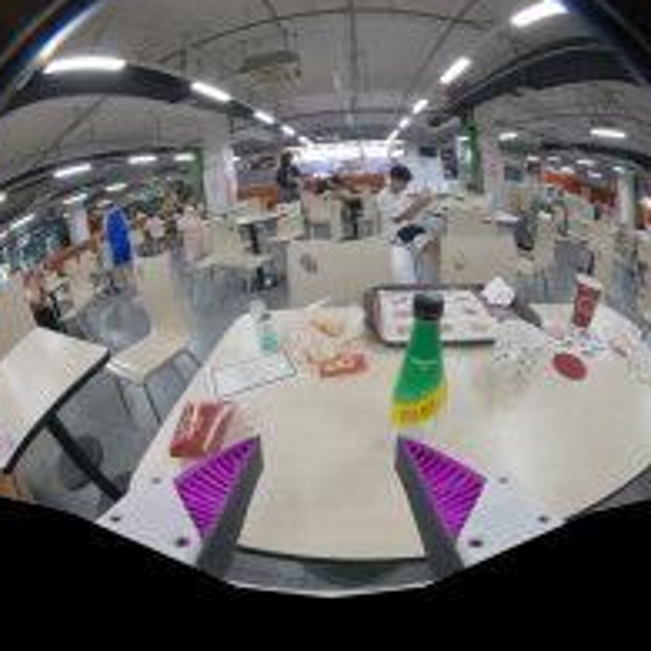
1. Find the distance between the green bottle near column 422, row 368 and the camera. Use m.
It's roughly 0.296 metres from the lens.
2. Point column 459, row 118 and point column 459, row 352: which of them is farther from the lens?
Farther: point column 459, row 118
